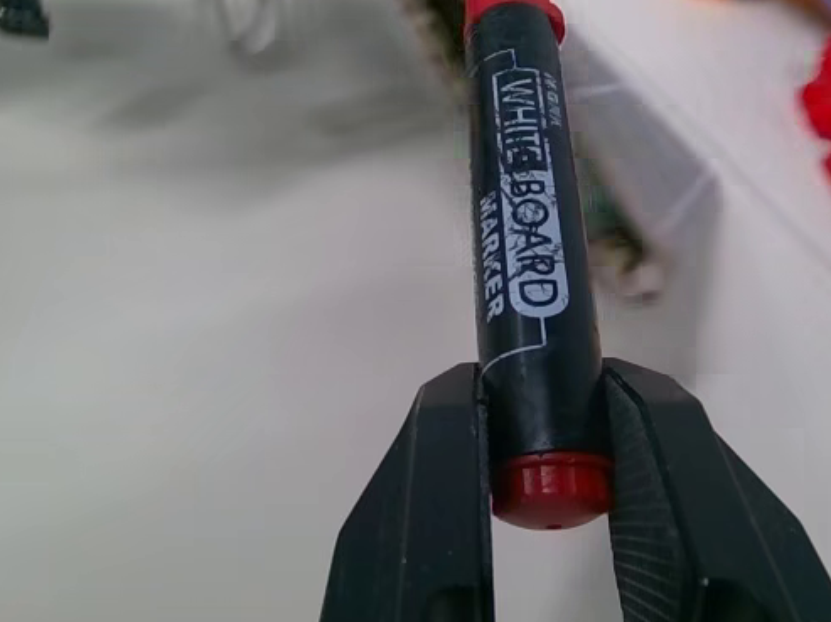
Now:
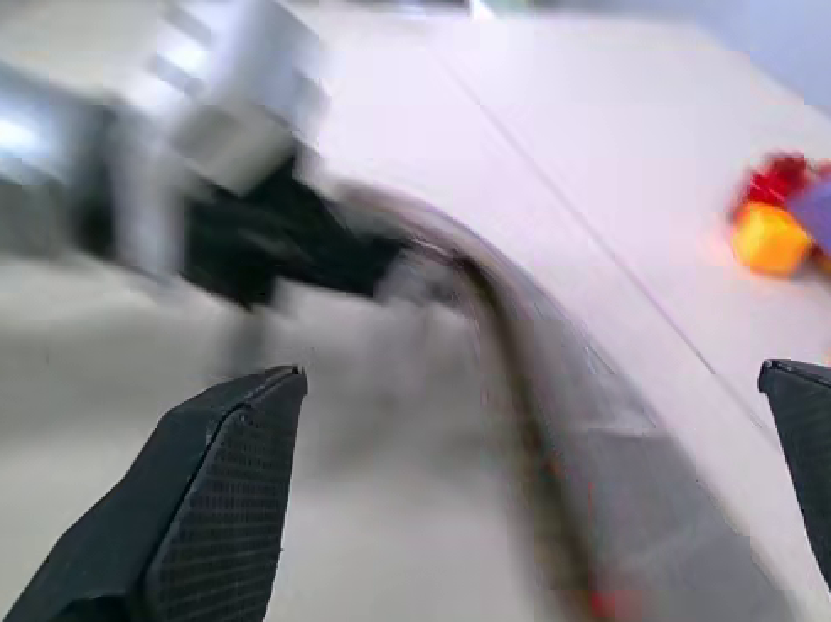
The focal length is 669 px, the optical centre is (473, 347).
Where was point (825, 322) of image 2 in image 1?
[781, 44]
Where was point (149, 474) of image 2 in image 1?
on the gripper
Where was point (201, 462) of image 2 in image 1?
on the gripper
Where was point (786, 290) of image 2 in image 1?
[737, 11]
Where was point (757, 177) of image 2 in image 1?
out of view
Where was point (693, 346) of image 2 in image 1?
[634, 67]
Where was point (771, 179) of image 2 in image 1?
out of view
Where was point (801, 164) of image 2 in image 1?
out of view
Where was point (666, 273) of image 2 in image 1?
out of view
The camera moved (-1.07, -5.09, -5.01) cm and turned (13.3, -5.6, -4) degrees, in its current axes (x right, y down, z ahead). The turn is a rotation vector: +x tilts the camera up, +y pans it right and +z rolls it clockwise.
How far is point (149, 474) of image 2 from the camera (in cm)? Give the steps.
Match in image 1: it moves with the camera, so can't triangulate
Estimated depth ≈ 6.7 cm
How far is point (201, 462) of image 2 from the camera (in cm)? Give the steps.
Match in image 1: it moves with the camera, so can't triangulate
Estimated depth ≈ 6.8 cm
